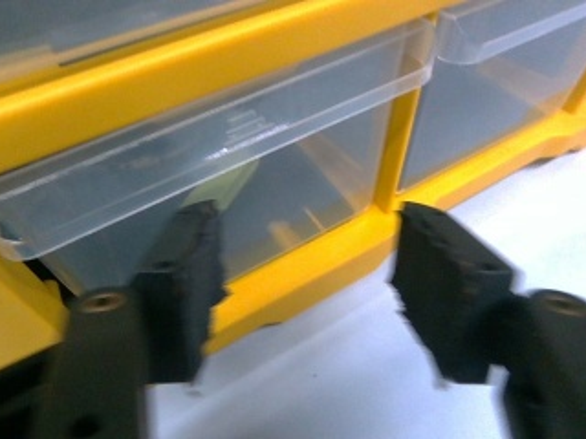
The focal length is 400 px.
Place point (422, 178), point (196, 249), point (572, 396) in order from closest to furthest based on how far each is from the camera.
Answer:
1. point (572, 396)
2. point (196, 249)
3. point (422, 178)

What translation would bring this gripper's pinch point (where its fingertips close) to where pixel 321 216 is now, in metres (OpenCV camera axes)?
(0.007, -0.009, 0.037)

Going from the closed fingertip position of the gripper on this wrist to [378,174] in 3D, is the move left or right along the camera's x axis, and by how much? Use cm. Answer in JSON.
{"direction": "right", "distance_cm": 2.9}

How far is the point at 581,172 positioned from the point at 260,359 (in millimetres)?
192

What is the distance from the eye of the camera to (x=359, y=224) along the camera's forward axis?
16.5cm

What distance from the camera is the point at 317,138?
119mm

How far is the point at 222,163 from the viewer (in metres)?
0.09

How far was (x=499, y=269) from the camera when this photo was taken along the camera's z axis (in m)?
0.07

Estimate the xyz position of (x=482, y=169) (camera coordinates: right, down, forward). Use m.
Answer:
(0.087, -0.023, 0.187)

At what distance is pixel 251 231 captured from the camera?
0.436ft

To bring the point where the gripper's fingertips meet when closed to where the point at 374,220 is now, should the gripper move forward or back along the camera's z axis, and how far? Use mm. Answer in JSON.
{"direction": "forward", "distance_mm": 53}

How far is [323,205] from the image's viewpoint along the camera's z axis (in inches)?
5.76

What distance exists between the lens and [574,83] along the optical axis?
0.638 ft

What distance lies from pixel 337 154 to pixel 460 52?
0.04 meters

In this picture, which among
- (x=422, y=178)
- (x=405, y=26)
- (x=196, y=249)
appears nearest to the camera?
(x=196, y=249)

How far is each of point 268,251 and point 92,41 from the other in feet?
0.30

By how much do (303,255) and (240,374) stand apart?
0.170ft

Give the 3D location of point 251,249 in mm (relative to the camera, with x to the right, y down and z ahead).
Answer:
(-15, 11, 140)

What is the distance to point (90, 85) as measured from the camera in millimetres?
68

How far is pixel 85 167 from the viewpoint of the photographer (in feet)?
0.25

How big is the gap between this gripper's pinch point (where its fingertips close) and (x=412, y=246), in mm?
31

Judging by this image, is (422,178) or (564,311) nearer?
(564,311)

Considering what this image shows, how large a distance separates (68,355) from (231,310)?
0.09 m

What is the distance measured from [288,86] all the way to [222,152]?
22mm

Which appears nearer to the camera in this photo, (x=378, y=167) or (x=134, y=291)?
(x=134, y=291)

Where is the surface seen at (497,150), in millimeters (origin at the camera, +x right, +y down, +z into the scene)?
(96, -32, 193)

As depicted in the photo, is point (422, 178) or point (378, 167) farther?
point (422, 178)
